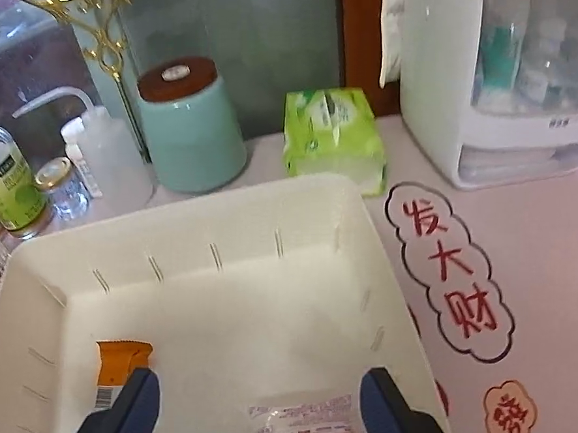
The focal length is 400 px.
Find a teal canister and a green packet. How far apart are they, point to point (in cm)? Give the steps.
Teal canister: pixel (190, 126), depth ~ 38.4 cm
Green packet: pixel (328, 126), depth ~ 38.1 cm
Difference across the image ~ 14.0 cm
Depth difference = 38.4 - 38.1 = 0.3 cm
Straight-line distance = sqrt(difference across the image**2 + depth difference**2) = sqrt(14.0**2 + 0.3**2) = 14.0 cm
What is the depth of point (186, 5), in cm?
38.7
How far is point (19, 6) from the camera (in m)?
0.33
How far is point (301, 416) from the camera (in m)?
0.25
